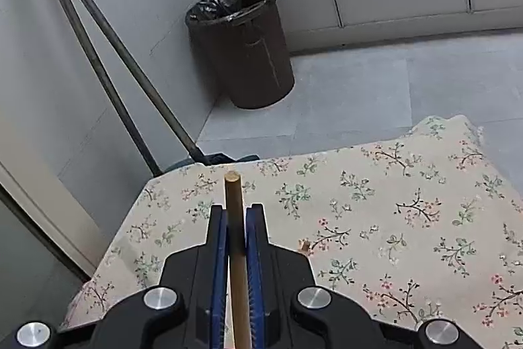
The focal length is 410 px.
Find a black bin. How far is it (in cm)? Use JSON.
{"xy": [235, 26], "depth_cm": 101.4}
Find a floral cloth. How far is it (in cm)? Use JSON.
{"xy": [411, 226], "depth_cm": 43.0}
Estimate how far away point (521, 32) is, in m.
1.028
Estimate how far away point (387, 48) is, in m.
1.202
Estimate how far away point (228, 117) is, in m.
1.210
